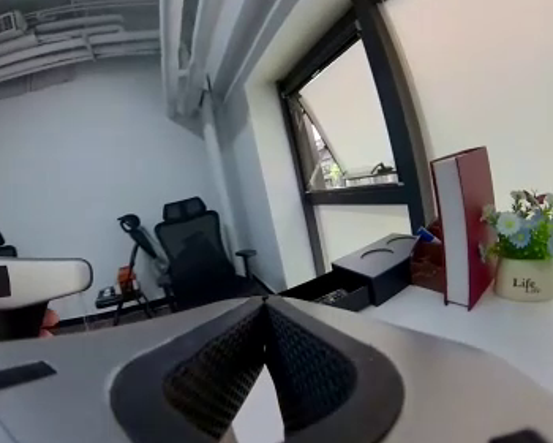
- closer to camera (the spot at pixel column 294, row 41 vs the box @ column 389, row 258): box @ column 389, row 258
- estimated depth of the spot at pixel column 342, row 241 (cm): 157.2
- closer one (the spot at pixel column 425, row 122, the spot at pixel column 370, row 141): spot at pixel column 425, row 122
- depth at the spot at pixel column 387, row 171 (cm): 124.3
